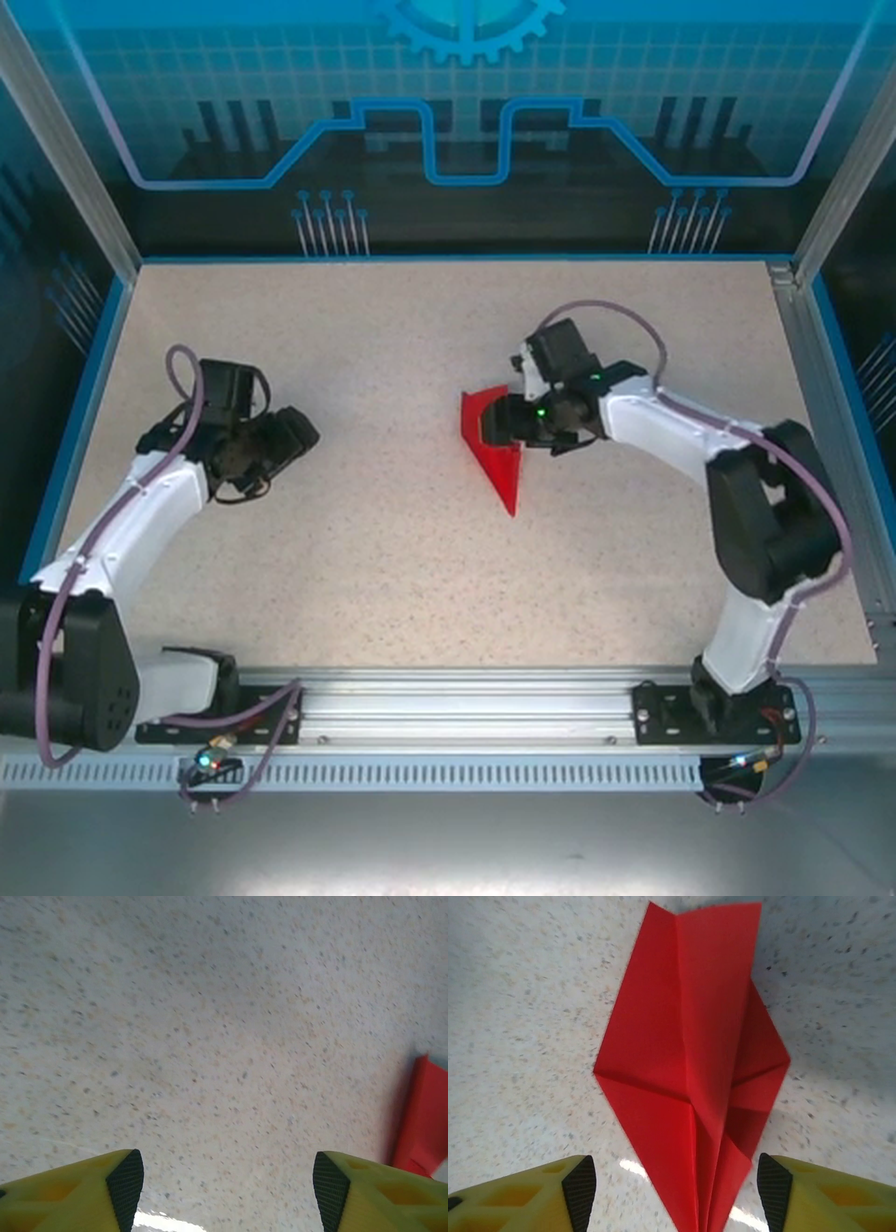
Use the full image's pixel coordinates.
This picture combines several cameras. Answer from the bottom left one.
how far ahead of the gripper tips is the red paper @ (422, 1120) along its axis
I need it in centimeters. 17.7 cm
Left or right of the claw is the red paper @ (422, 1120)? right
